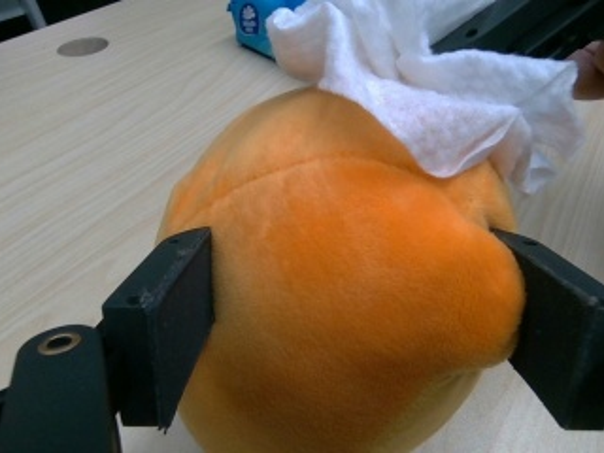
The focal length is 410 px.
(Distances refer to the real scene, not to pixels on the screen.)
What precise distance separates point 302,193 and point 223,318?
0.100ft

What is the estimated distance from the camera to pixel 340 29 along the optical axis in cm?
9.1

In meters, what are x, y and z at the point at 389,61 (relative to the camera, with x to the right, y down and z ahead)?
(0.021, -0.039, 0.095)

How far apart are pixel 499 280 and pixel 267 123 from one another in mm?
57

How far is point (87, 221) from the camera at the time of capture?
238 mm

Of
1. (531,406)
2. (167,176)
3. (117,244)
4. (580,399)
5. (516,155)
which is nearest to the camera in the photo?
(580,399)

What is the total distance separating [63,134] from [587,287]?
334 millimetres

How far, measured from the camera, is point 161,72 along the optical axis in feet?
1.216

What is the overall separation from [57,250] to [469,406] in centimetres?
21.7

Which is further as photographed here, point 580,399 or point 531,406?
point 531,406

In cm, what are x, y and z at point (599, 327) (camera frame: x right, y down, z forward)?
(4.7, 1.6, 6.4)

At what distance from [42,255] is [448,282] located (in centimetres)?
22.3

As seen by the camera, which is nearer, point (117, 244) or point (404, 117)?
point (404, 117)

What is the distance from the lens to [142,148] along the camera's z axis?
28.8 centimetres

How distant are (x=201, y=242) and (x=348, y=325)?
3.3cm

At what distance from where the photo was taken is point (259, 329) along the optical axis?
80mm

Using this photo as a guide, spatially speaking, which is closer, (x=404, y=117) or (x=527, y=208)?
(x=404, y=117)

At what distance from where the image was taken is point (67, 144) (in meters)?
0.293

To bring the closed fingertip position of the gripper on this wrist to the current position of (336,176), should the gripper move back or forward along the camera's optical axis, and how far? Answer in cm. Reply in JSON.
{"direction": "back", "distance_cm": 3.5}

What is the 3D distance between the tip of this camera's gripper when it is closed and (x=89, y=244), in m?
0.171

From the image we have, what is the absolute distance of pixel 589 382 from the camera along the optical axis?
0.220 ft

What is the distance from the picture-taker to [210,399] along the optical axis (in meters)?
0.089

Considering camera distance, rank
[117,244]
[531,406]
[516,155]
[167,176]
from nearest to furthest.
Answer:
[516,155] → [531,406] → [117,244] → [167,176]

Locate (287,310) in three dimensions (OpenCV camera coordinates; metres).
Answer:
(-0.003, 0.016, 0.077)

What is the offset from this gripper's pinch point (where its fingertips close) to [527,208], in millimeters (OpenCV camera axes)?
(122, -17, 127)

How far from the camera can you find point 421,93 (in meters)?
0.093

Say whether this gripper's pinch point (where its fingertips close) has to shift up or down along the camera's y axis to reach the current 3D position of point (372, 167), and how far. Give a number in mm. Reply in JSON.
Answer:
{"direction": "up", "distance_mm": 18}
